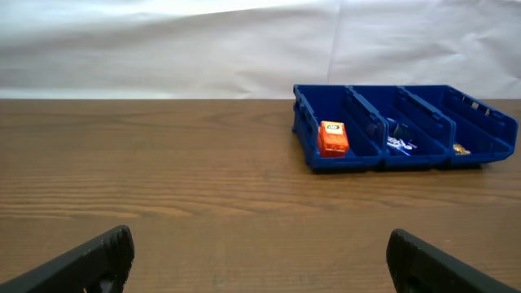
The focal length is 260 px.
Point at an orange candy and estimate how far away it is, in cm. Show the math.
Location: (333, 139)
Edges: (318, 139), (347, 139)
Span in pixels = 347 - 318 = 29 px
True span ≈ 4.1 cm
Depth = focal length · true span / span in pixels = 260 · 4.1 / 29 = 36.8 cm
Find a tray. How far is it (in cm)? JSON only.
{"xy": [370, 150], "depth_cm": 38.2}
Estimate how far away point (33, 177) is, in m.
0.364
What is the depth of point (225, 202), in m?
0.336
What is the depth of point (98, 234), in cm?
28.8
